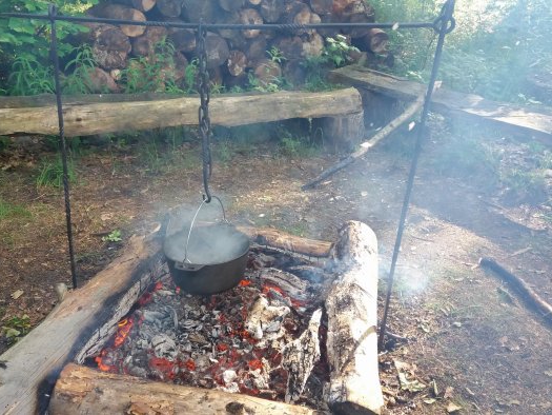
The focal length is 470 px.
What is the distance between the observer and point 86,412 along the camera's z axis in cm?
205

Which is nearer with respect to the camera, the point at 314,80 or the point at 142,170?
the point at 142,170

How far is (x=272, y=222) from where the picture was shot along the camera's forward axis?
494 cm

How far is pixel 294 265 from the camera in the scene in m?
3.52

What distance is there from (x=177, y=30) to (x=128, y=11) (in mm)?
807

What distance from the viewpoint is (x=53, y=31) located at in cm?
266

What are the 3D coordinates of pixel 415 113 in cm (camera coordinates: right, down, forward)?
(214, -144, 739)

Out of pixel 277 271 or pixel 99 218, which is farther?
pixel 99 218

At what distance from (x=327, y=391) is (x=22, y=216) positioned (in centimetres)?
378

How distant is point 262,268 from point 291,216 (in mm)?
1787

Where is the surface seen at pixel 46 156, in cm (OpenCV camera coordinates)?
(-285, -64, 571)

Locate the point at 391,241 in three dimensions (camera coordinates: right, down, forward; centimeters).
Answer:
(116, 34, 482)

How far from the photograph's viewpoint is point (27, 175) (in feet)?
17.7

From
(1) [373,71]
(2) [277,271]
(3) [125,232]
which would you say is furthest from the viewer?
(1) [373,71]

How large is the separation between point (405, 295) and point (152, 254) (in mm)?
2105

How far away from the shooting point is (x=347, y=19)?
27.1 feet

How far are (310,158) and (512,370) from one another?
159 inches

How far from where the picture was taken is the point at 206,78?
95.5 inches

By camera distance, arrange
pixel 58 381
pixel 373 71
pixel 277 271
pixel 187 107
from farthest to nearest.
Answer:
pixel 373 71
pixel 187 107
pixel 277 271
pixel 58 381

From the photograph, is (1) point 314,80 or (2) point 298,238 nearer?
(2) point 298,238

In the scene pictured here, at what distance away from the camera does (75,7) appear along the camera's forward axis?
642cm

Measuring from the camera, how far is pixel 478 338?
11.8ft

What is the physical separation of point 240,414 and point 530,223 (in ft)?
15.4
